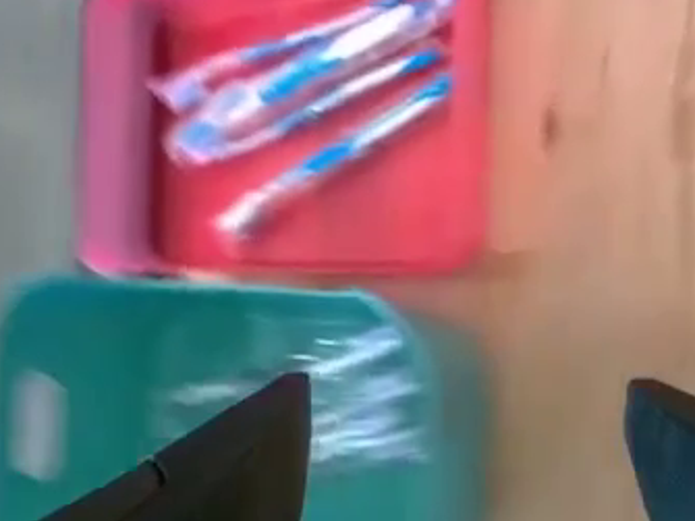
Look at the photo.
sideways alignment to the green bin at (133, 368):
left by 19.4 cm
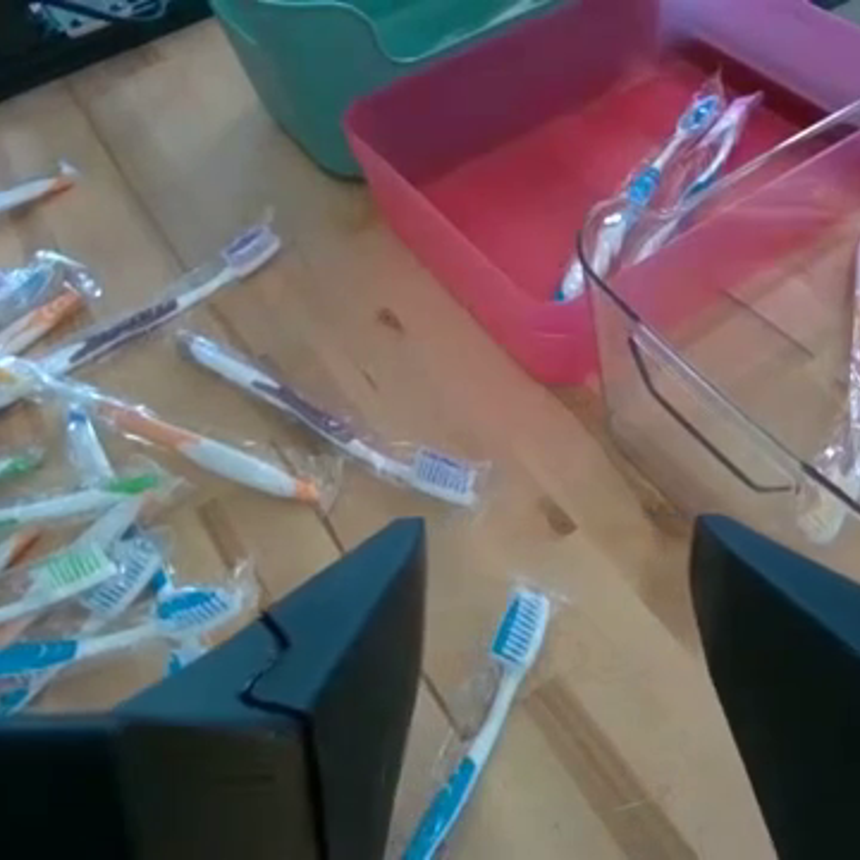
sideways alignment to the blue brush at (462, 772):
left by 2.5 cm
